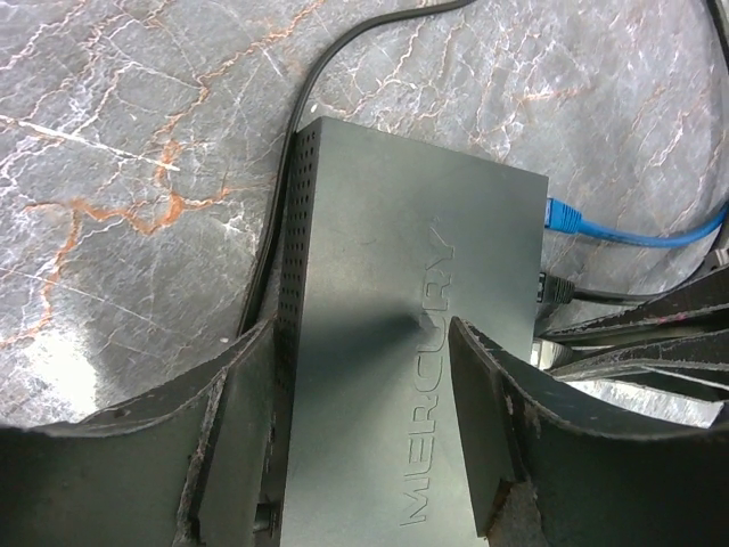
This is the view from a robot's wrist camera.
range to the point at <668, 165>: 258 mm
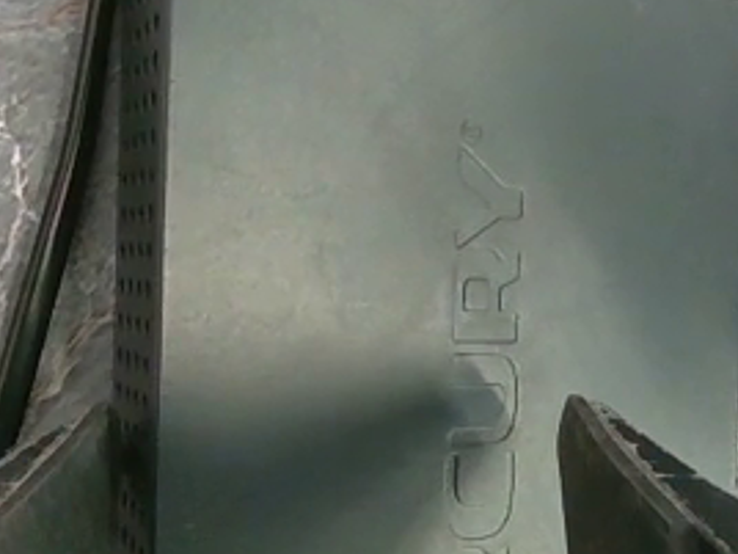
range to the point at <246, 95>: 139 mm
